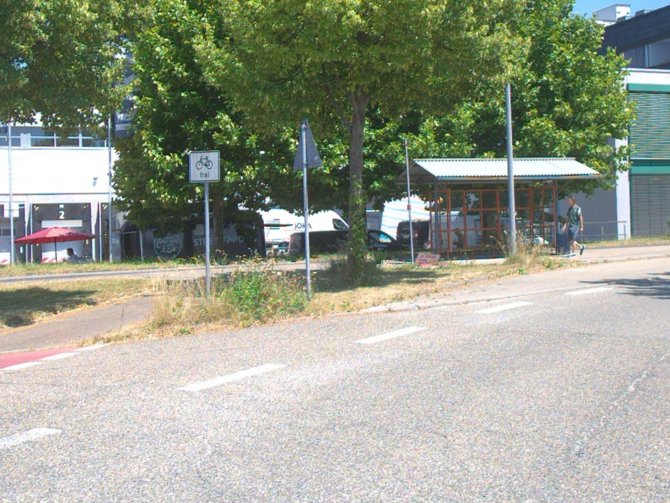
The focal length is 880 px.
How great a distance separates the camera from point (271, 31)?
15.7 meters

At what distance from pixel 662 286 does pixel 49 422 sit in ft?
41.7

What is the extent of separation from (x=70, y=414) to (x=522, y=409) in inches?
140

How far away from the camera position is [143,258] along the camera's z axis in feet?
97.4

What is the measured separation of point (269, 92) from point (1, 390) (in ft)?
29.2

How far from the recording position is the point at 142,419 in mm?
6809

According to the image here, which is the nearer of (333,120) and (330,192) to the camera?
(333,120)

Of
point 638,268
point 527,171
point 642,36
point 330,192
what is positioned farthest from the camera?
point 642,36

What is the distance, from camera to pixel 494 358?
9228mm

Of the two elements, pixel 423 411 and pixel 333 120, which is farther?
pixel 333 120

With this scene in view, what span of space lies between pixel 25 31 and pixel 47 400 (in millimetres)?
6558

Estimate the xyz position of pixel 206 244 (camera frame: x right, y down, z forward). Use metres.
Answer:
(-4.47, -0.23, 30.47)

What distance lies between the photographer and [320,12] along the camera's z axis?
14.5 metres

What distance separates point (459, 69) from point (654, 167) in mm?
23900

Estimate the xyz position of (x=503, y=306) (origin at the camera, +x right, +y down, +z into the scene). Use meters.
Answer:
(2.53, 0.79, 13.32)

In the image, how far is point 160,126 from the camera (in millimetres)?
25087

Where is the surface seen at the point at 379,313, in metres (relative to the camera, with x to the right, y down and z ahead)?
(0.64, 0.85, 12.68)

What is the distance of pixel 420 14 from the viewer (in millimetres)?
14398

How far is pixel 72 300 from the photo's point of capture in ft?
54.6

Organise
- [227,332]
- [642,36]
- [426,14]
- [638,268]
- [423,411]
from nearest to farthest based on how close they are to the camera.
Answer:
1. [423,411]
2. [227,332]
3. [426,14]
4. [638,268]
5. [642,36]

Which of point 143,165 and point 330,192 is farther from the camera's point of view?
point 330,192

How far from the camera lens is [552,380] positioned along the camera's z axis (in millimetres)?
8068

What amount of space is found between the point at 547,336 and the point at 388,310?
9.80 feet
